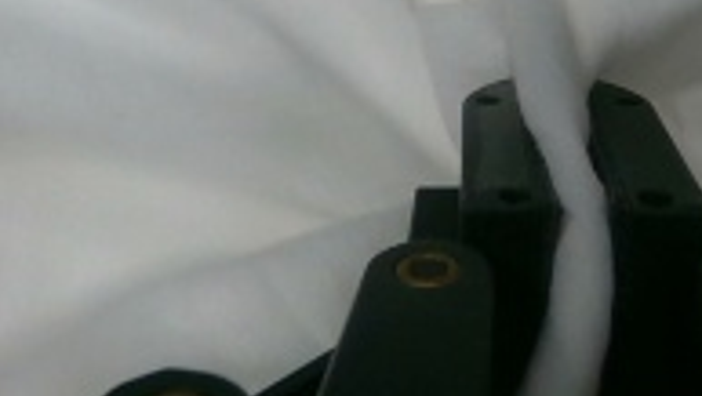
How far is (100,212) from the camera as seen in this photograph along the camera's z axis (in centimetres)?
16.7

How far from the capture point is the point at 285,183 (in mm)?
159

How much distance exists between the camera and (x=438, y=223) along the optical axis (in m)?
0.09

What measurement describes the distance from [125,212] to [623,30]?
106mm

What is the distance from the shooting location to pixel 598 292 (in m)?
0.08

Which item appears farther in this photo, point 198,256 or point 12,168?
point 12,168

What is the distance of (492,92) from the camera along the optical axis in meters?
0.11

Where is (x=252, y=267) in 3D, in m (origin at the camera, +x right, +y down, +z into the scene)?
(-0.016, 0.011, 0.141)

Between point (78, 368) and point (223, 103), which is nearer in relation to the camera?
point (78, 368)

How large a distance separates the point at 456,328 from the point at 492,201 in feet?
0.06

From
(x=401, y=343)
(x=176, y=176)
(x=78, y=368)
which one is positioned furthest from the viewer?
(x=176, y=176)

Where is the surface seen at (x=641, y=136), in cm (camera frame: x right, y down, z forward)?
(3.5, -0.7, 9.1)

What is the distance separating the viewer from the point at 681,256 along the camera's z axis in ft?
0.25

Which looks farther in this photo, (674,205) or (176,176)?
(176,176)

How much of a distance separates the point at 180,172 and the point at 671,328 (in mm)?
112

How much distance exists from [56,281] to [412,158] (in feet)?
0.23

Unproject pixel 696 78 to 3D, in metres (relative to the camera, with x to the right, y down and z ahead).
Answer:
(0.073, -0.025, 0.158)

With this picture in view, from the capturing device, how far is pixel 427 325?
0.220 feet

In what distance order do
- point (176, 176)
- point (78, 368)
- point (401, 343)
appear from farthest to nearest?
1. point (176, 176)
2. point (78, 368)
3. point (401, 343)

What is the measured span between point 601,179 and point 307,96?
0.09 m

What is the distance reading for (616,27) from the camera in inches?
5.99

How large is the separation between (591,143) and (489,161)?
0.02 meters

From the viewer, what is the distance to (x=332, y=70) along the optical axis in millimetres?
166
